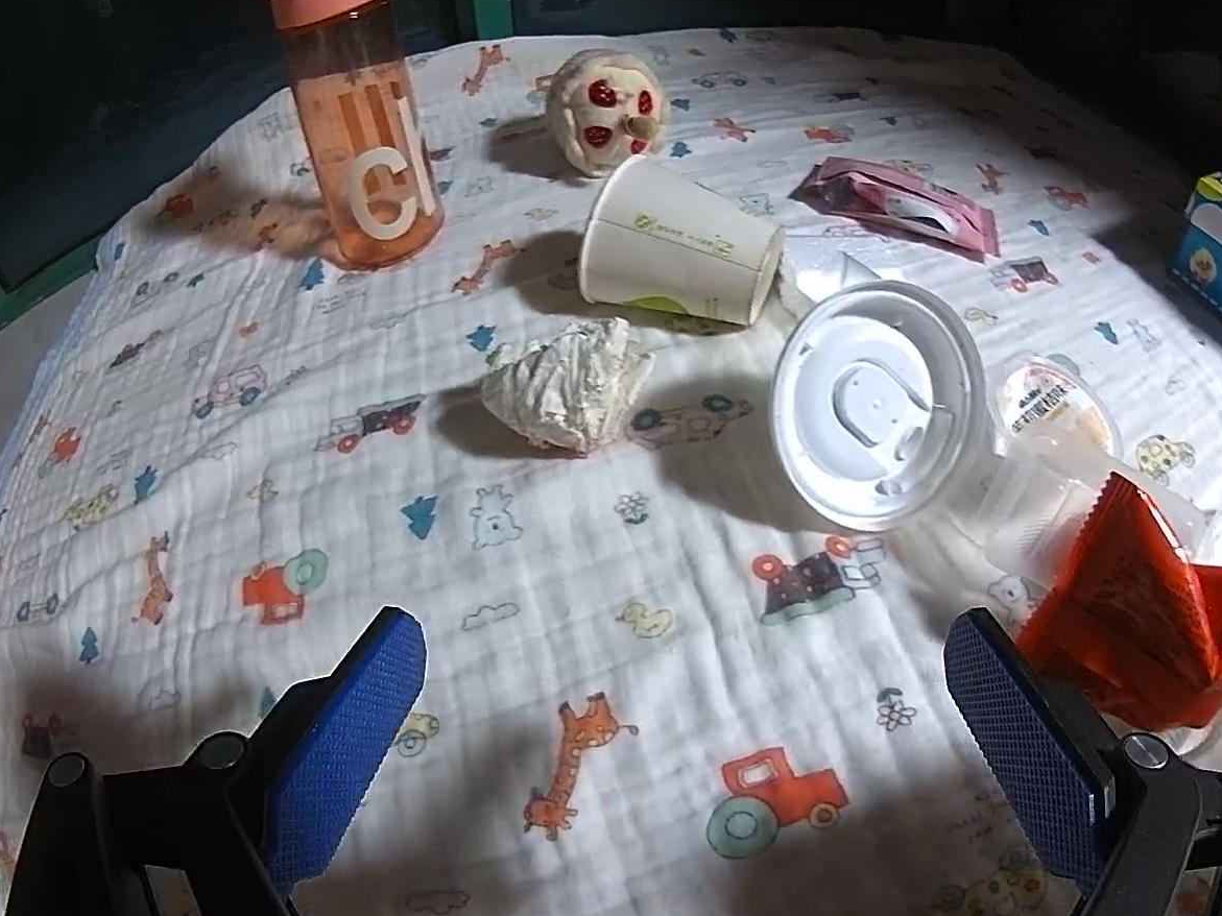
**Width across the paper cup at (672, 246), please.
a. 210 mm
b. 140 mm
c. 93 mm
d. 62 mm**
d

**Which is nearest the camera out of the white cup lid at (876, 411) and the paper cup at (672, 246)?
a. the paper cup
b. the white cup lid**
b

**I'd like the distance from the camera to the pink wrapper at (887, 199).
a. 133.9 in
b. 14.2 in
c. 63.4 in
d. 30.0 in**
b

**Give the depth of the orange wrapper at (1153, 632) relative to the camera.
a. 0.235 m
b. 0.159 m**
b

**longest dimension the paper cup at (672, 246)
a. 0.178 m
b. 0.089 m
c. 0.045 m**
b

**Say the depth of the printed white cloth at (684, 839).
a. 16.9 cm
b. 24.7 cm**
a

